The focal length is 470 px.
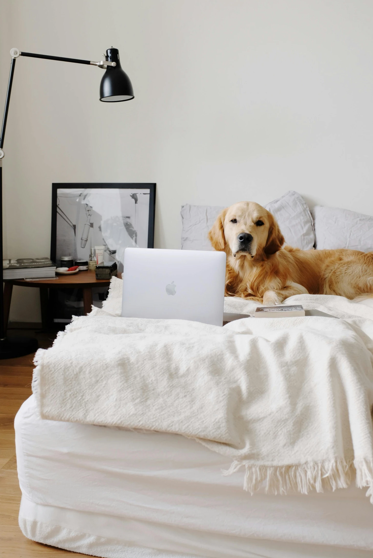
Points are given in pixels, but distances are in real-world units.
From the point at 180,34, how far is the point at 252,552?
8.74ft

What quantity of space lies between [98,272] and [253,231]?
942 mm

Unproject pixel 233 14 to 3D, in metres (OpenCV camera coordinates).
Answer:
(0.27, -1.51, 2.67)

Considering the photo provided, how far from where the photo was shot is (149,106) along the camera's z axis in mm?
2833

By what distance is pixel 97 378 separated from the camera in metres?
0.98

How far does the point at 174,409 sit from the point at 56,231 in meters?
2.25

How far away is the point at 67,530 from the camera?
108cm

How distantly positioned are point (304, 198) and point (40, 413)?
2142 mm

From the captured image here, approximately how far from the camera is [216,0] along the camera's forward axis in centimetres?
267

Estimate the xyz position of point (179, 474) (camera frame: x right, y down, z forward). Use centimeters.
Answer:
(-1, 41, 97)

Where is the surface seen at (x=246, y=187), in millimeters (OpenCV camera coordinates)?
(356, -543, 2775)

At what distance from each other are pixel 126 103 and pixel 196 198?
0.71 metres

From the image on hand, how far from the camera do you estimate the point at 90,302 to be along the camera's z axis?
8.39 feet

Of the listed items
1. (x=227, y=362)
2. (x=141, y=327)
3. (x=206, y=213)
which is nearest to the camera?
(x=227, y=362)

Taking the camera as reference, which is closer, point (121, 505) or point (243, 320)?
point (121, 505)

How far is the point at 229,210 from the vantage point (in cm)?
218

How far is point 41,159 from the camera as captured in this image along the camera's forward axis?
9.77 ft

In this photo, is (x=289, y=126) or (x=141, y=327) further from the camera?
(x=289, y=126)

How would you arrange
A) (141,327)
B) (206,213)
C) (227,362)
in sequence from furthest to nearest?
(206,213) → (141,327) → (227,362)

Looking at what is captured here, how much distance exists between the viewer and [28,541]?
3.71ft

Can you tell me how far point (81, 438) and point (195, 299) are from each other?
0.58 m

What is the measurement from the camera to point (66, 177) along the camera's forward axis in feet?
9.76

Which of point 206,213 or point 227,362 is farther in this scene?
point 206,213
